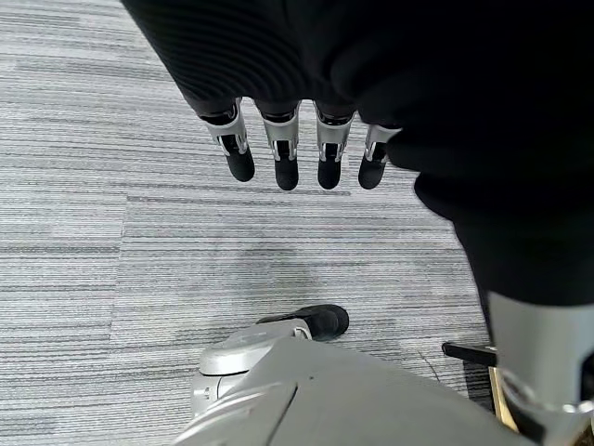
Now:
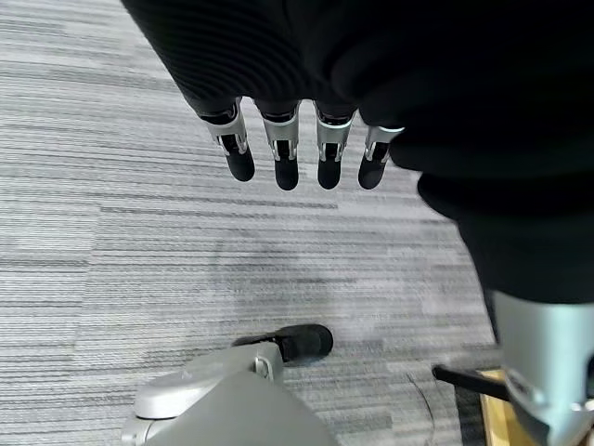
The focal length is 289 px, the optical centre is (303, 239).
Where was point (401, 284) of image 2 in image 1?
[411, 267]
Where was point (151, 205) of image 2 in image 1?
[174, 194]
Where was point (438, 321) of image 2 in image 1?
[447, 302]
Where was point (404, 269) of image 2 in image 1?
[413, 254]
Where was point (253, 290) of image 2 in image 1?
[273, 273]
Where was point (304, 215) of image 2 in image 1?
[319, 201]
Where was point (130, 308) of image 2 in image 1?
[160, 290]
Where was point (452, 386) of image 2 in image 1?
[461, 362]
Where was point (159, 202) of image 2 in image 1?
[181, 191]
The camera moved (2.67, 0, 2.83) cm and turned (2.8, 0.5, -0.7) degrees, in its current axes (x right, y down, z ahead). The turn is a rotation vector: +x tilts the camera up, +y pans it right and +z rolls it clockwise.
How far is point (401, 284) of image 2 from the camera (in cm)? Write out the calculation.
Same point in image 1: (411, 267)
Lens distortion: small
With the camera's turn undone = (411, 267) rotated by (-2.8, -0.5, 0.7) degrees = (408, 283)
Disparity in x = 408 - 401 = 7 px, too small to triangulate
Depth ≈ 58.8 cm
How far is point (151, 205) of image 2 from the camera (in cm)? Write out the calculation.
Same point in image 1: (174, 194)
Lens distortion: small
With the camera's turn undone = (174, 194) rotated by (-2.8, -0.5, 0.7) degrees = (172, 207)
Disparity in x = 172 - 151 = 21 px
Pixels from centre = 172 - 303 = -131 px
Depth = (focal length × move right - pixels from centre × move ahead) / disparity = (289 × 2.67 - (-131) × 2.83) / 21 = (771.63 - (-370.73)) / 21 = 1142.36 / 21 = 54.4 cm
